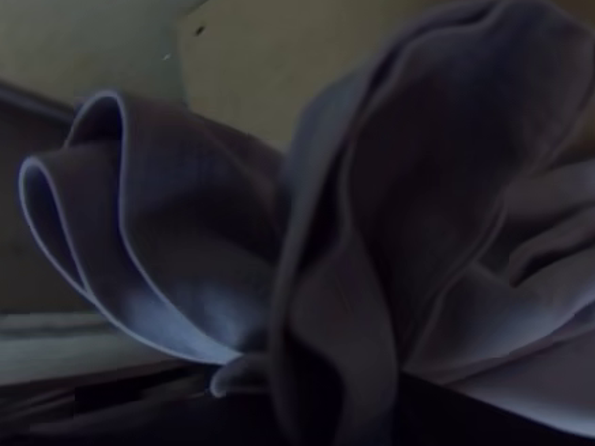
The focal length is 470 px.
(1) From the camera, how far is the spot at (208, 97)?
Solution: The camera is 34 cm from the spot at (208, 97).
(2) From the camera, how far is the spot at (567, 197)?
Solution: The camera is 20 cm from the spot at (567, 197).
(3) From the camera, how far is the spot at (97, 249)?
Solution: The camera is 10 cm from the spot at (97, 249).
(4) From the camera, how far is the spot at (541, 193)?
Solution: The camera is 20 cm from the spot at (541, 193).
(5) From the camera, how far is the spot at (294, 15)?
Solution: The camera is 32 cm from the spot at (294, 15).
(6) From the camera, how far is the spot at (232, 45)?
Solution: The camera is 34 cm from the spot at (232, 45).
